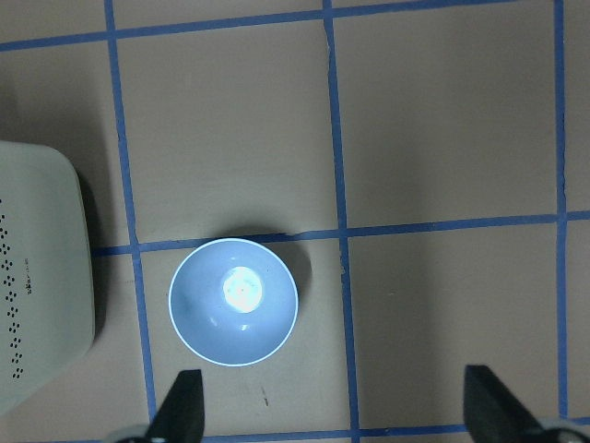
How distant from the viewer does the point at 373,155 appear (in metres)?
0.47

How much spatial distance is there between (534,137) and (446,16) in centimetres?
16.1

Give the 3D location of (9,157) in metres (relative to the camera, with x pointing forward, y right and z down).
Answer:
(0.379, -0.256, -0.059)

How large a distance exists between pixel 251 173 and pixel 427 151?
0.20 m

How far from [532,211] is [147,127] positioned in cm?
43.8

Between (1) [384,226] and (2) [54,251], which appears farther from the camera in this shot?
(1) [384,226]

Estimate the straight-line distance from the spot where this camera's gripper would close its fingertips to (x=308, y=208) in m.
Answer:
0.33

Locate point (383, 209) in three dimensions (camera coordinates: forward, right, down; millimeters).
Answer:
(478, 97, -16)

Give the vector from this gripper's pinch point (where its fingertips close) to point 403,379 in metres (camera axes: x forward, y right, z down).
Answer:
(0.336, 0.110, 0.124)

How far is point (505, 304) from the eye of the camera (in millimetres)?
482

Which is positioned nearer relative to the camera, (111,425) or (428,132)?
(428,132)

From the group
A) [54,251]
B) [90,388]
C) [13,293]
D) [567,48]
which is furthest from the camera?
[90,388]

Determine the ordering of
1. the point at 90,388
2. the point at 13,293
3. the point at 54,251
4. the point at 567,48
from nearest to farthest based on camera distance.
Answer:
the point at 13,293
the point at 54,251
the point at 567,48
the point at 90,388

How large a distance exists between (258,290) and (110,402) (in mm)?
231

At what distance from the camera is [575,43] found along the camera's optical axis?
0.45m

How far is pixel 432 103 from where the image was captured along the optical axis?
464 millimetres

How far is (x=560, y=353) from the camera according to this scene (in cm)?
48.5

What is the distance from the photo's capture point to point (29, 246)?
384mm

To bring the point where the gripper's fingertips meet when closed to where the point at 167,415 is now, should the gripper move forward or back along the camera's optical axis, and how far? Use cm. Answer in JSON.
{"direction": "back", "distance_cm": 4.5}

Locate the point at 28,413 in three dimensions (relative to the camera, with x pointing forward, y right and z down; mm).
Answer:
(522, -331, 234)

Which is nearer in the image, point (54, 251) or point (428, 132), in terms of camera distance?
point (54, 251)

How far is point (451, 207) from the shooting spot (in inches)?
18.67

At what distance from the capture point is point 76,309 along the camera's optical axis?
0.45 metres

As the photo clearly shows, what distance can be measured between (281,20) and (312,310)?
324 mm

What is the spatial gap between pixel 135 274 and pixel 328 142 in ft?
0.89

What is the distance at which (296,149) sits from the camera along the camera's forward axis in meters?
0.48

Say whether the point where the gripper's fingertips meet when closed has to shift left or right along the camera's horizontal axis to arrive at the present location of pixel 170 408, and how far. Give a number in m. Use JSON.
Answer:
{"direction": "left", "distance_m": 0.048}
